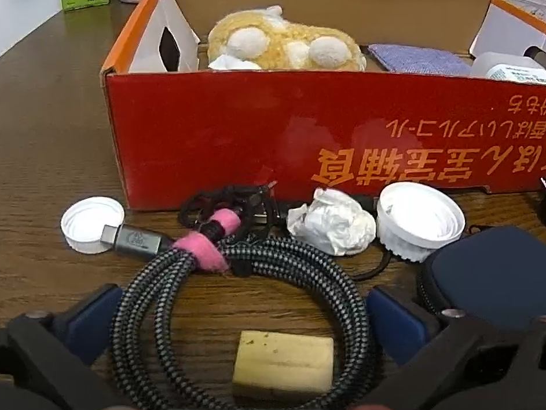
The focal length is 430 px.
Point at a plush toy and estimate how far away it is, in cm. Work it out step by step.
Pixel: (261, 37)
Endpoints: (209, 36), (352, 39)
Size in the image = √((352 − 209)² + (39 − 36)²) = 143 px
Real size ≈ 9.2 cm
Depth = focal length × real size / size in the image = 430 × 9.2 / 143 = 27.7 cm
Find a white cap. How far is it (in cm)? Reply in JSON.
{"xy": [416, 218], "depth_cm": 17.7}
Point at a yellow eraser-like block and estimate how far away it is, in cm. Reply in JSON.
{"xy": [274, 365], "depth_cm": 12.9}
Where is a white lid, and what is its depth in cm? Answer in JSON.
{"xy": [84, 221], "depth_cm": 18.6}
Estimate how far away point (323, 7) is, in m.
0.365
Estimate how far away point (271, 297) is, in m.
0.166
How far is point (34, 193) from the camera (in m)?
0.218
